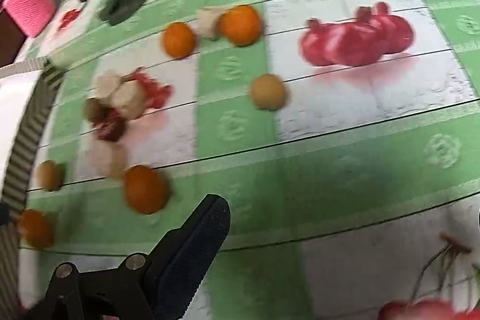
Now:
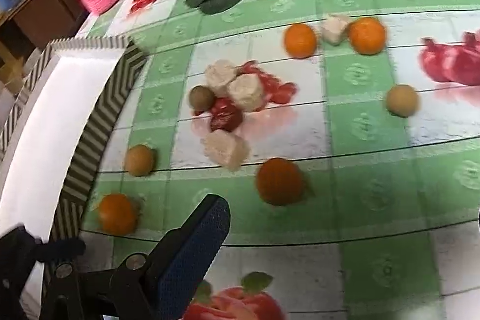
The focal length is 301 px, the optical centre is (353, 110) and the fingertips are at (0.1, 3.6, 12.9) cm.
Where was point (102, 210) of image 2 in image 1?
[22, 225]
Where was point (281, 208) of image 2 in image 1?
[153, 217]
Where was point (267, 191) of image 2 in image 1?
[133, 200]
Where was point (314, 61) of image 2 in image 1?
[191, 60]
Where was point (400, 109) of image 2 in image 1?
[264, 102]
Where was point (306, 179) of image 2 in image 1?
[172, 186]
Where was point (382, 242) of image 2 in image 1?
[242, 254]
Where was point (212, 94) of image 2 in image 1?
[101, 105]
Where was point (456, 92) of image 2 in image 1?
[338, 75]
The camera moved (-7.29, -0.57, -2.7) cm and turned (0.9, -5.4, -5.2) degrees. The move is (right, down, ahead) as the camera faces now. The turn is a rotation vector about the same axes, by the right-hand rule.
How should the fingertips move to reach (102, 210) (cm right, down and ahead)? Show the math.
Match in image 1: (22, 225)
Lens distortion: too large to triangulate
Depth ≈ 16.3 cm
Right of the camera ≈ -19.4 cm
Down from the camera ≈ 7.7 cm
Offset = (right, down, depth) - fingertips = (-19.4, 7.7, 16.3) - (0.1, 3.6, 12.9) = (-19.5, 4.1, 3.4) cm
If I closed now, would that point be between the fingertips? no
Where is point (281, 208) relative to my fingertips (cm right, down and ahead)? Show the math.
Match in image 1: (153, 217)
Lens distortion: too large to triangulate
Depth ≈ 19.3 cm
Right of the camera ≈ -4.8 cm
Down from the camera ≈ 6.7 cm
Offset = (right, down, depth) - fingertips = (-4.8, 6.7, 19.3) - (0.1, 3.6, 12.9) = (-4.9, 3.1, 6.4) cm
If I closed now, would that point be between the fingertips? no
